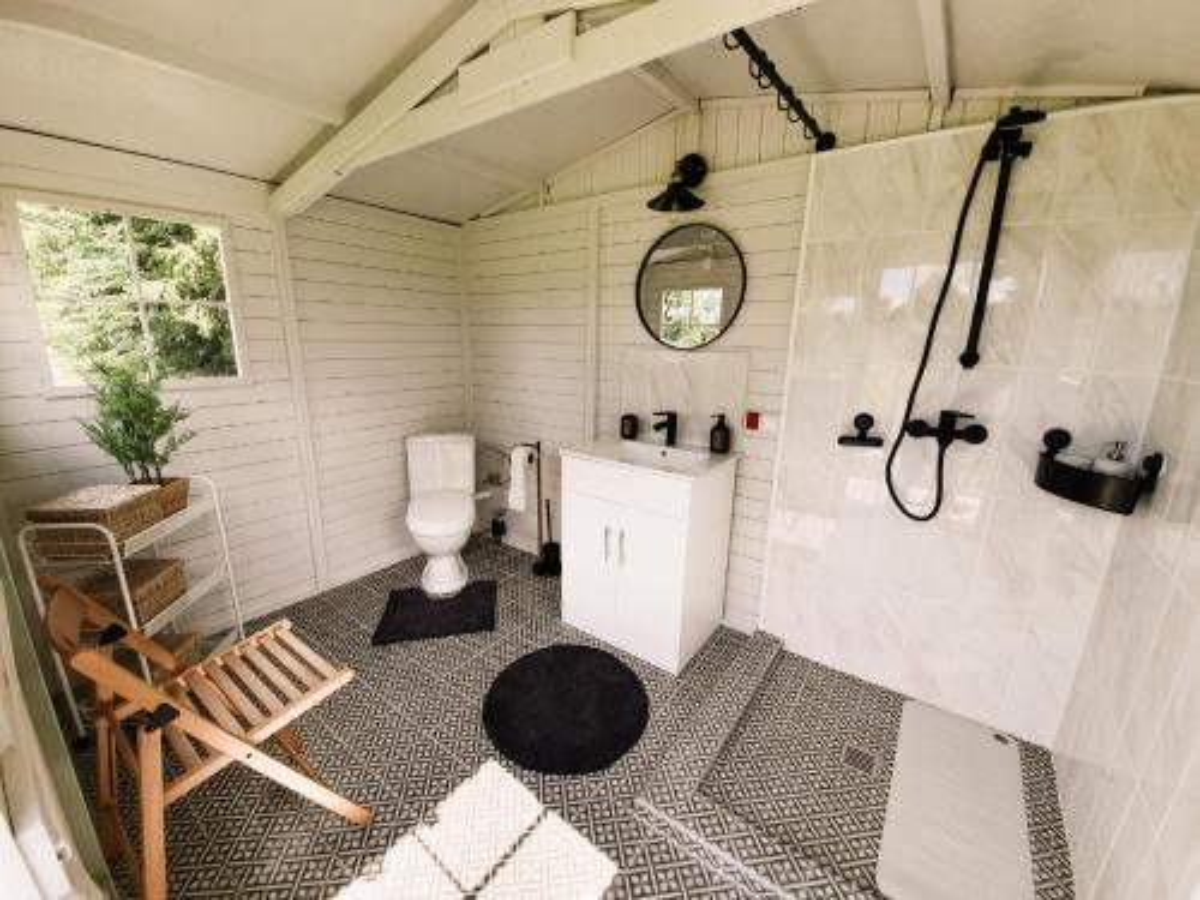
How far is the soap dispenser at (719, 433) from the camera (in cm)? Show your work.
Endpoints: (722, 413), (719, 454)
Physical size ≈ 19.7 cm
Size in pixels = sqrt((722 - 719)^2 + (454 - 413)^2) = 41 px
Focal length ≈ 490 px
Distance = focal length * physical size / size in pixels = 490 * 19.7 / 41 = 235.4 cm
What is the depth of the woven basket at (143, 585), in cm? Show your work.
Endpoints: (83, 593), (182, 560)
Physical size ≈ 38.1 cm
Size in pixels = sqrt((182 - 83)^2 + (593 - 560)^2) = 104 px
Distance = focal length * physical size / size in pixels = 490 * 38.1 / 104 = 179.5 cm
